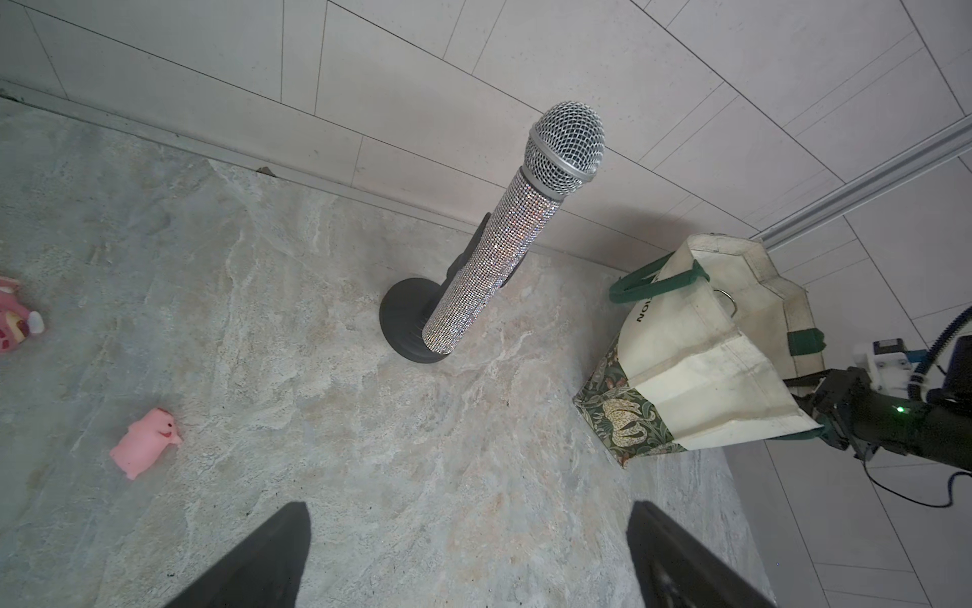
From fingertips to the small pink pig toy, what's the distance?
=> About 31.2 cm straight-line.
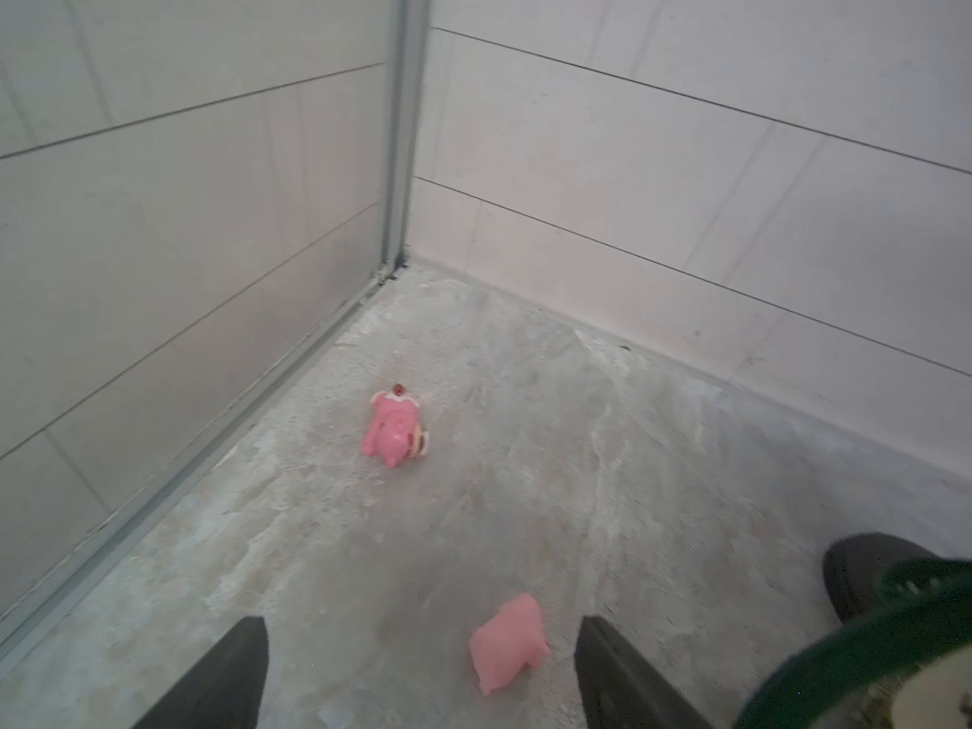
From fingertips to the pink toy pig, what's the distance?
=> About 20.7 cm straight-line.
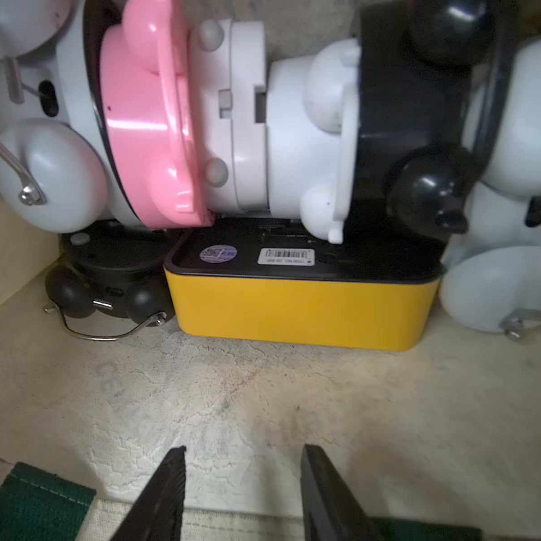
From fingertips to the pink clock at pixel (144, 127), what's the distance?
=> About 11.2 cm straight-line.
